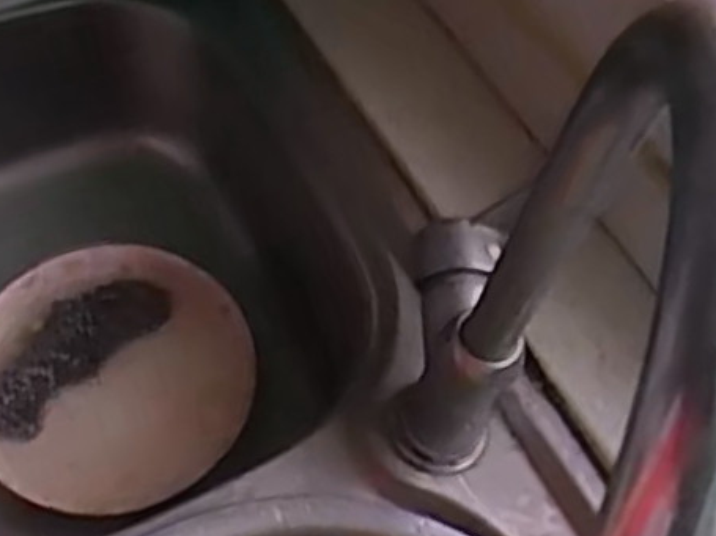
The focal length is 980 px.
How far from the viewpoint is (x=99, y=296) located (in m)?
0.660

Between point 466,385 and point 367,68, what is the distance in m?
0.225

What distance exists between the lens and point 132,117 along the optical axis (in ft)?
2.356

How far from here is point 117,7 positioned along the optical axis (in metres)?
0.642

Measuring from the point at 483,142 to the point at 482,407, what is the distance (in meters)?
0.195

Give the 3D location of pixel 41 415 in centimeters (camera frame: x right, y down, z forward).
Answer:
(-21.1, 9.9, 64.1)

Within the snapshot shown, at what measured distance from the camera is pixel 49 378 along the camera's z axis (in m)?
0.635

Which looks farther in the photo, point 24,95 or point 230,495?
point 24,95

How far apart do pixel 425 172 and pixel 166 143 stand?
0.242 m

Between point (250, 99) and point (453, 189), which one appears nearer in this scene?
point (453, 189)

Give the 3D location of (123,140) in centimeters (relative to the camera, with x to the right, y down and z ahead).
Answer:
(-17.8, -9.7, 72.9)

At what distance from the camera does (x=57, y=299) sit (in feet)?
2.222

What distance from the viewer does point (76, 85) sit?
2.241 feet

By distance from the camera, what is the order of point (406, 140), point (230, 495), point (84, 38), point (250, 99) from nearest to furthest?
point (230, 495), point (406, 140), point (84, 38), point (250, 99)

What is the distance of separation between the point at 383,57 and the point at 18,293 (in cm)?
30.6

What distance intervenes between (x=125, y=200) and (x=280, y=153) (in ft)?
0.415

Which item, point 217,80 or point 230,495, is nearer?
point 230,495

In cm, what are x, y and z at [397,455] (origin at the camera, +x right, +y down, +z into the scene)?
(2.0, 9.5, 49.8)

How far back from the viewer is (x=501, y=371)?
41.9cm

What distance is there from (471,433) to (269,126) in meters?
0.348

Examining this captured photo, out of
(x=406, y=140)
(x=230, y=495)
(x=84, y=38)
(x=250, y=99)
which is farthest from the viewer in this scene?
(x=250, y=99)

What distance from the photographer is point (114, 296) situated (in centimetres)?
66.2

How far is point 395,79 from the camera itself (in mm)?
578
